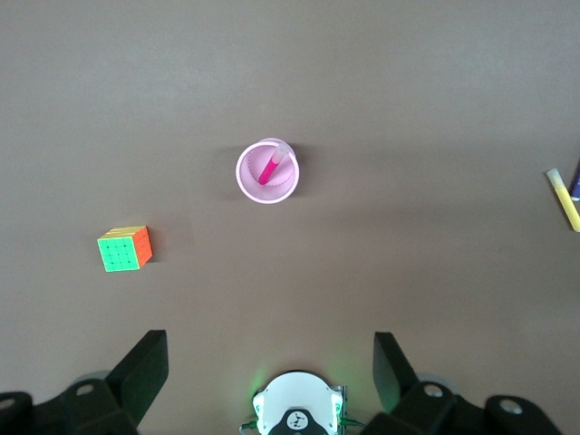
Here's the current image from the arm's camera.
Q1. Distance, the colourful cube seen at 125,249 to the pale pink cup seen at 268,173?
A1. Around 10.6 inches.

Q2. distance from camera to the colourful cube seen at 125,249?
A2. Depth: 22.9 inches.

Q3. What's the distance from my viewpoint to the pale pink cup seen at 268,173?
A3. It's about 22.3 inches away.

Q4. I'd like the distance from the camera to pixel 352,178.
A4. I'd estimate 23.9 inches.

